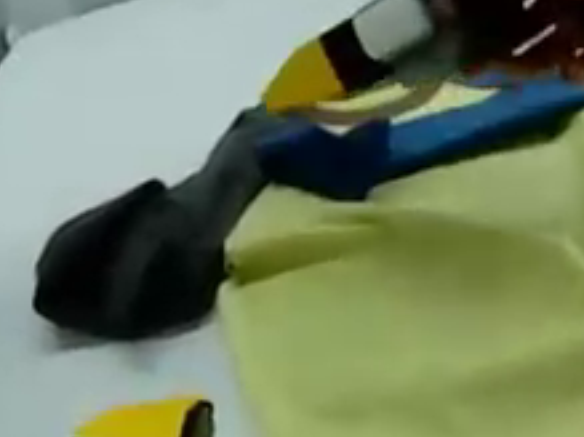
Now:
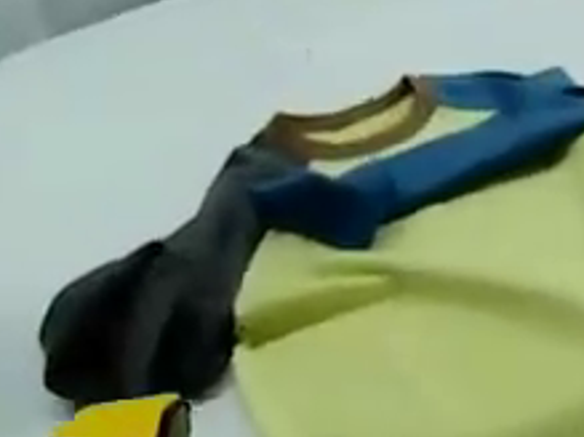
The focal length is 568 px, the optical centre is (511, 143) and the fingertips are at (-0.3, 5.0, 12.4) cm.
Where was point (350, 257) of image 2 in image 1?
[345, 207]
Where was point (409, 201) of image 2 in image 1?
[408, 162]
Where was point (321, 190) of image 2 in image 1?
[323, 147]
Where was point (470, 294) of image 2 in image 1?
[458, 246]
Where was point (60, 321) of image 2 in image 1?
[56, 252]
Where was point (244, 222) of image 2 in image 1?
[245, 175]
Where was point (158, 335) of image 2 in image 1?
[148, 269]
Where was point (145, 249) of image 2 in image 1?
[145, 185]
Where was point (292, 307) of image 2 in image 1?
[282, 249]
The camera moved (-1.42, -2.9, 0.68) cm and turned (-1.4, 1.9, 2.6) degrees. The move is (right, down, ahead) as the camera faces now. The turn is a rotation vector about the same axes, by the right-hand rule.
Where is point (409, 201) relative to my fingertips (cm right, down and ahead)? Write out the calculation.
Same point in image 1: (408, 162)
Lens distortion: small
Corrected for the turn = (408, 162) rotated by (1.4, -1.9, -2.6) degrees = (389, 153)
Disparity in y = 153 - 201 = -48 px
Pixels from centre = 153 - 143 = 10 px
Depth = (focal length · move down - pixels from centre · move ahead) / disparity = (568 · (-2.9) - 10 · 0.68) / (-48) = (-1647.2 - 6.8) / (-48) = -1654 / (-48) = 34.5 cm
Right of the camera = (x - centre x) · depth / focal length = (409 - 511) · 34.5 / 568 = -6.2 cm
Down from the camera = (y - centre y) · depth / focal length = (201 - 143) · 34.5 / 568 = 3.5 cm
Offset = (right, down, depth) - fingertips = (-6.2, 3.5, 34.5) - (-0.3, 5.0, 12.4) = (-5.9, -1.5, 22.1) cm
Would the fingertips close on that exact spot? no
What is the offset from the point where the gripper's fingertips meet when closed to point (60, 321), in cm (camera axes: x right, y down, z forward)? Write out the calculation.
Same point in image 1: (56, 252)
Lens distortion: too large to triangulate
Depth by eye ≈ 20.8 cm
Right of the camera ≈ -22.8 cm
Down from the camera ≈ 9.0 cm
Offset = (right, down, depth) - fingertips = (-22.8, 9.0, 20.8) - (-0.3, 5.0, 12.4) = (-22.5, 4.0, 8.4) cm
Would the fingertips close on that exact spot? no
